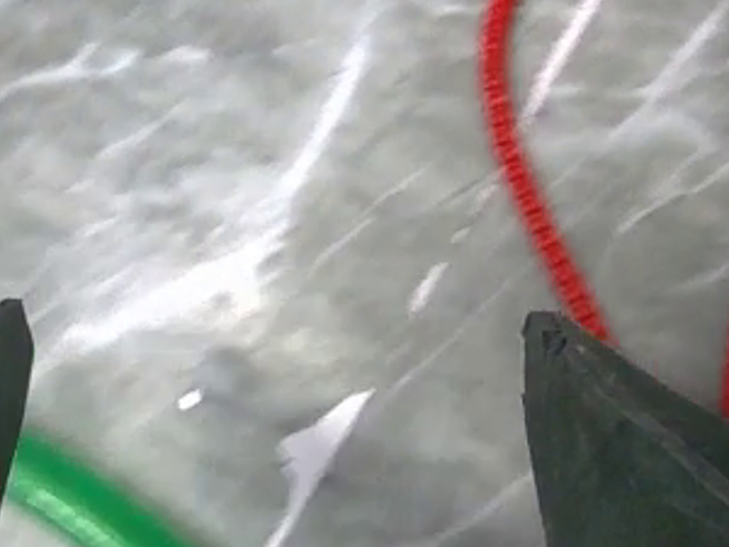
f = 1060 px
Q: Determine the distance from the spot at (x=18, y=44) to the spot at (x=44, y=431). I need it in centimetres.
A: 8.2
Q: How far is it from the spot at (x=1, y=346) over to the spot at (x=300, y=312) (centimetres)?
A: 8.3
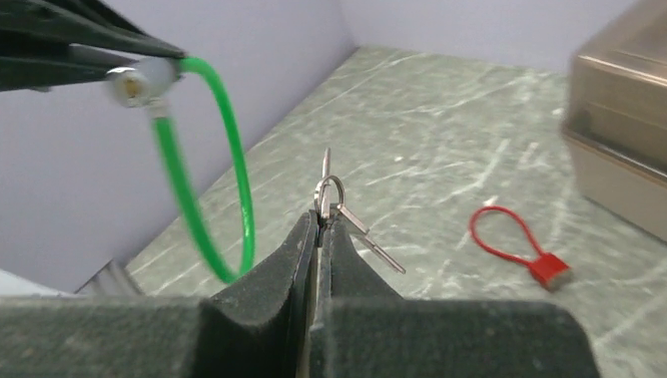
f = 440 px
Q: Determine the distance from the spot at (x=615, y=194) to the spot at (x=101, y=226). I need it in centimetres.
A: 80.5
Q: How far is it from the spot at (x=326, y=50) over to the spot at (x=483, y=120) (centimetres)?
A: 45.5
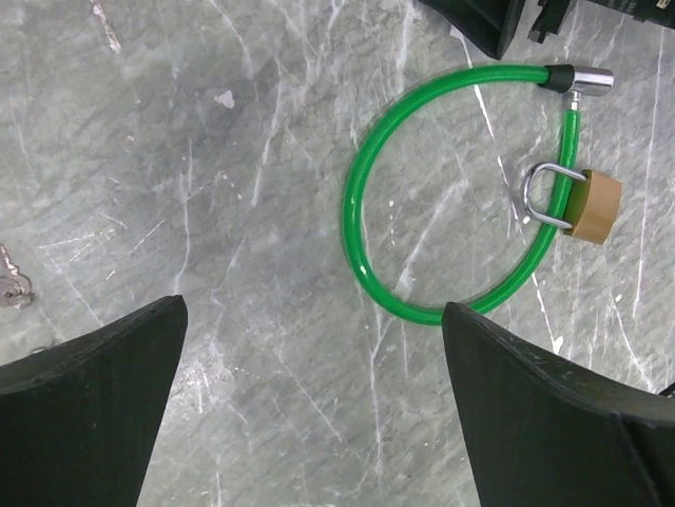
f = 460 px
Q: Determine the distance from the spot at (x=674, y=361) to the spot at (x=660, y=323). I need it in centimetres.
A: 5.4
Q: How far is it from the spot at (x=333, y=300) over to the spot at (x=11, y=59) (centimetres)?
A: 24.5
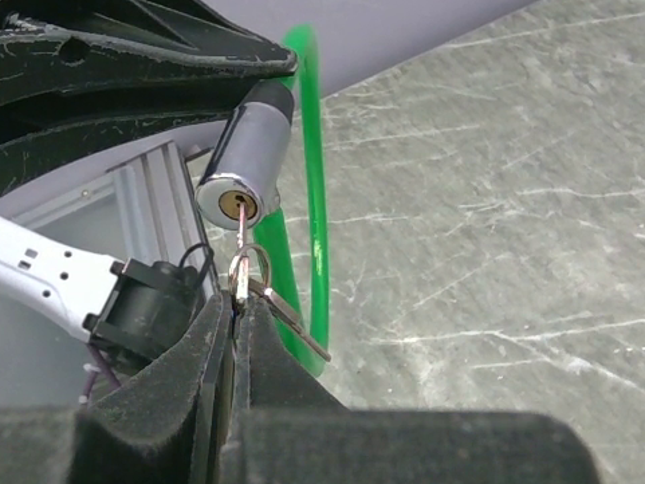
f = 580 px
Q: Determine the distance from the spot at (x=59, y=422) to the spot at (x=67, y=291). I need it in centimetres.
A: 43.2
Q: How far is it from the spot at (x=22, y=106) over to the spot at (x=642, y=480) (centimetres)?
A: 46.4
